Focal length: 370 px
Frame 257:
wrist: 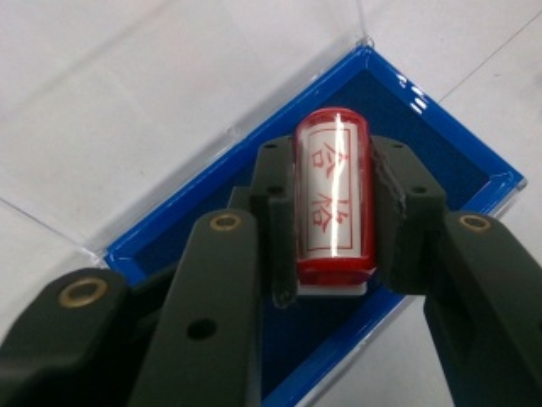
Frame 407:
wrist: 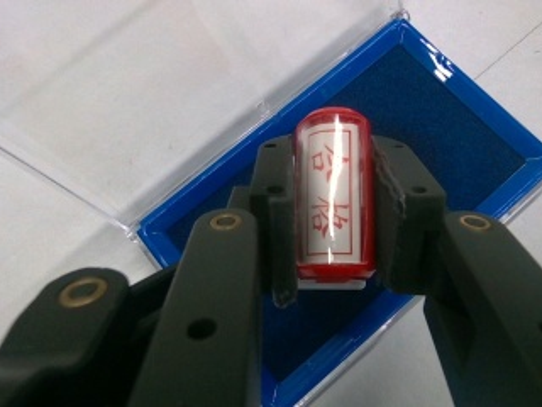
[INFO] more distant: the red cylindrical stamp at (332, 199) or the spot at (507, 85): the spot at (507, 85)
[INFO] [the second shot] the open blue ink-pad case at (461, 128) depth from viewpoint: 0.129 m
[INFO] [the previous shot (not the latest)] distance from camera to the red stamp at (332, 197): 0.098 m
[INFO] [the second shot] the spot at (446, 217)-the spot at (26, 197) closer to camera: the spot at (446, 217)
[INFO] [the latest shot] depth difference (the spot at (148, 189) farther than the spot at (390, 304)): 0.040 m
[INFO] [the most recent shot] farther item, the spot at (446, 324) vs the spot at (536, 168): the spot at (536, 168)
